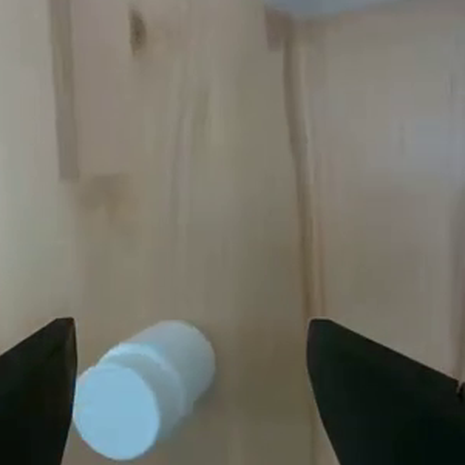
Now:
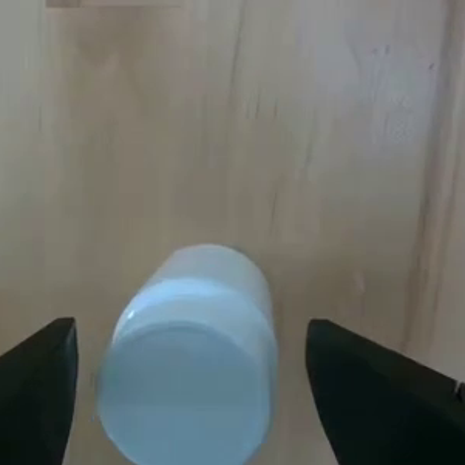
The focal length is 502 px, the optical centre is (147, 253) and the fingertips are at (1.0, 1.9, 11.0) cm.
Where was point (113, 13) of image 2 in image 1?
[99, 180]
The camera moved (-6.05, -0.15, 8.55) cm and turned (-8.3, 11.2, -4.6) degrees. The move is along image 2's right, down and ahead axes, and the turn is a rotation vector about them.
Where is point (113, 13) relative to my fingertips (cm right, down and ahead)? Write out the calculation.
Match in image 1: (99, 180)
Lens distortion: small
Without the rotation = (99, 180) rotated by (8.3, -11.2, 4.6) degrees = (3, 91)
Shift in x = 3 - 113 = -110 px
Pixels from centre = 3 - 147 = -144 px
Depth = (focal length * move right - pixels from centre * move ahead) / shift = (502 * (-6.05) - (-144) * 8.55) / (-110) = (-3037.1 - (-1231.2)) / (-110) = -1805.9 / (-110) = 16.4 cm
Right of the camera = (x - centre x) * depth / focal length = (113 - 147) * 16.4 / 502 = -1.1 cm
Down from the camera = (y - centre y) * depth / focal length = (13 - 253) * 16.4 / 502 = -7.8 cm
From the fingertips = (right, down, depth) - fingertips = (-1.1, -7.8, 16.4) - (1.0, 1.9, 11.0) = (-2.1, -9.7, 5.4) cm
Between the fingers? no
